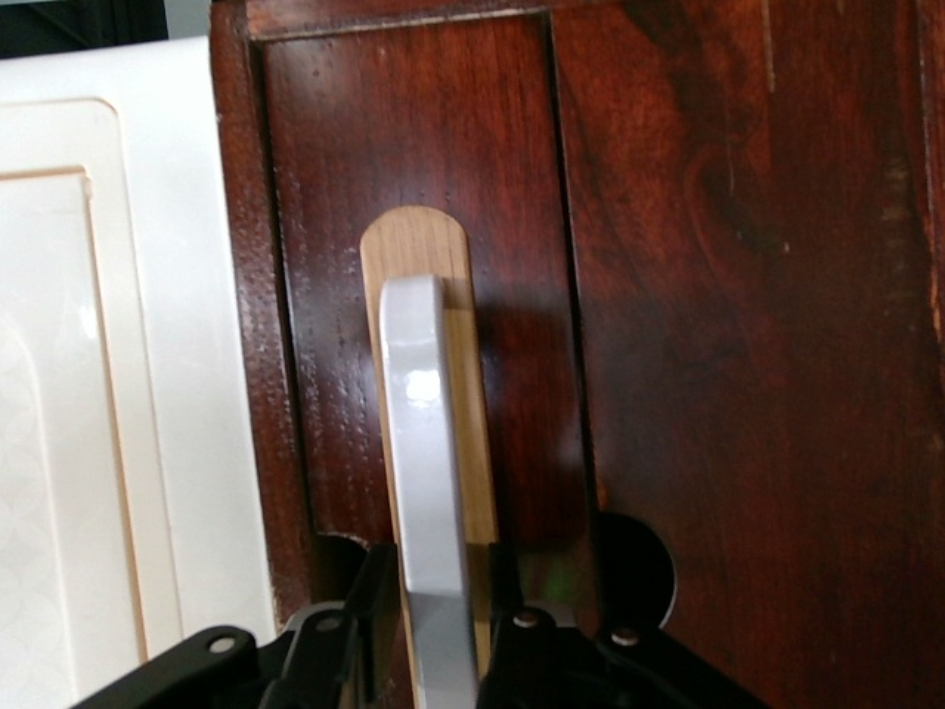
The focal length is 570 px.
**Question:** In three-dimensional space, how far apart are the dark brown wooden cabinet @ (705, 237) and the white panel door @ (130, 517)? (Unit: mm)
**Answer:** 185

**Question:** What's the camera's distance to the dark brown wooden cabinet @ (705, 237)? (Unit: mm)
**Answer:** 157

